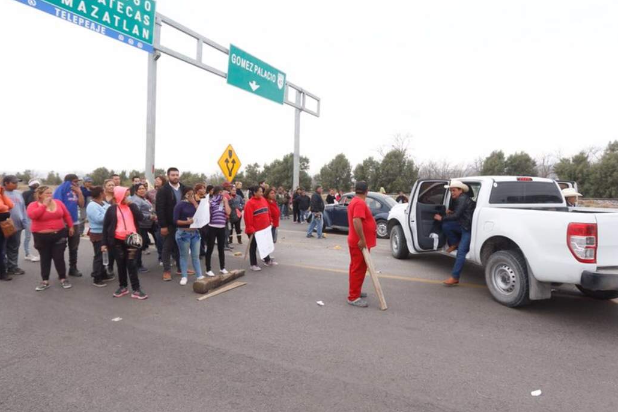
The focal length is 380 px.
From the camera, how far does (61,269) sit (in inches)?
251

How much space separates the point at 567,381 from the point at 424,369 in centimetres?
123

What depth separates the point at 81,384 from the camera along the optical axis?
3.37 meters

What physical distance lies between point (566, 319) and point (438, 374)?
2509mm

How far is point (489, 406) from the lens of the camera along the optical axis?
121 inches

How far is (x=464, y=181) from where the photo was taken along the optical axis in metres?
6.89

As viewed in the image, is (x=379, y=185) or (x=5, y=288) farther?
(x=379, y=185)

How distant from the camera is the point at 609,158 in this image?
37.1 m

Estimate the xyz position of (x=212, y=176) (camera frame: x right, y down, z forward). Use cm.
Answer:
(-1354, -413, 5282)

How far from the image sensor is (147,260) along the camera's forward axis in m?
8.67

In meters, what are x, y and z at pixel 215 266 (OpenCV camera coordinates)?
(-1.96, 1.27, 8.04)

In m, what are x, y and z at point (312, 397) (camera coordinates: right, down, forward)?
(0.02, 1.57, 3.20)

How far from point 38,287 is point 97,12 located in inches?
282

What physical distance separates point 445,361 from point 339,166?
40274 mm

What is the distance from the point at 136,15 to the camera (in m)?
10.6

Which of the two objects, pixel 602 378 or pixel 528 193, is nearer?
pixel 602 378

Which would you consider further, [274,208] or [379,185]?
[379,185]

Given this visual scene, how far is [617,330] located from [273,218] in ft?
20.9

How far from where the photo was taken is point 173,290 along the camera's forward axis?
630 centimetres

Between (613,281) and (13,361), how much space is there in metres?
6.34

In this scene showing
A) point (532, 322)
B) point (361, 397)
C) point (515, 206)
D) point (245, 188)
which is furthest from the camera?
point (245, 188)

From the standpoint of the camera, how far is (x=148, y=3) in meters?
10.9

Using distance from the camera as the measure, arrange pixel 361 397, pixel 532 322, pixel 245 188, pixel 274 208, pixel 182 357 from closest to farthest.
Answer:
pixel 361 397 → pixel 182 357 → pixel 532 322 → pixel 274 208 → pixel 245 188
